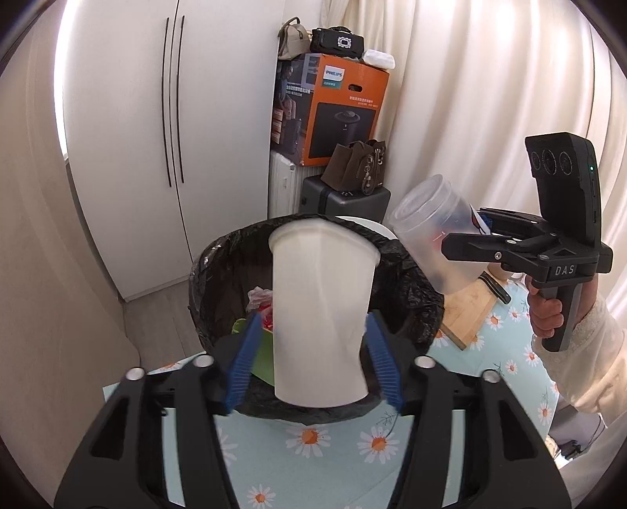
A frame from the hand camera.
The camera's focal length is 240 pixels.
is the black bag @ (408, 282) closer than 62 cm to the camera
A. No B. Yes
B
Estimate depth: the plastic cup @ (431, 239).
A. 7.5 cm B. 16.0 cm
B
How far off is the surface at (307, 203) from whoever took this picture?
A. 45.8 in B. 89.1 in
A
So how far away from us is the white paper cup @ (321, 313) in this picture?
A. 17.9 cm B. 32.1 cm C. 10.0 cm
C
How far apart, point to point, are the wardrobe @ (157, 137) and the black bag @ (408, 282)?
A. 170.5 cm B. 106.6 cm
B
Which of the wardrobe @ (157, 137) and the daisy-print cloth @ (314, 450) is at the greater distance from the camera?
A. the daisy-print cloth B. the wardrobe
B
